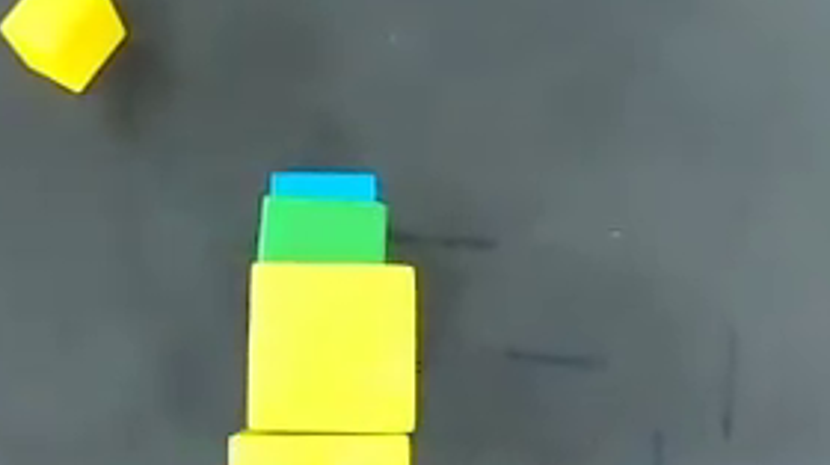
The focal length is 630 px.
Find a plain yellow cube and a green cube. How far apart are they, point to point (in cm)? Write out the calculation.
Plain yellow cube: pixel (63, 25), depth ≈ 18.4 cm
Green cube: pixel (306, 232), depth ≈ 14.1 cm
Gap across the image ≈ 11.7 cm
Depth gap = 18.4 - 14.1 = 4.3 cm
Straight-line distance = √(gap across the image² + depth gap²) = √(11.7² + 4.3²) = 12.5 cm
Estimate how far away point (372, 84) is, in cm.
21.6
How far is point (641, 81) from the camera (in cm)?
22.2
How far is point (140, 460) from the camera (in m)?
0.19
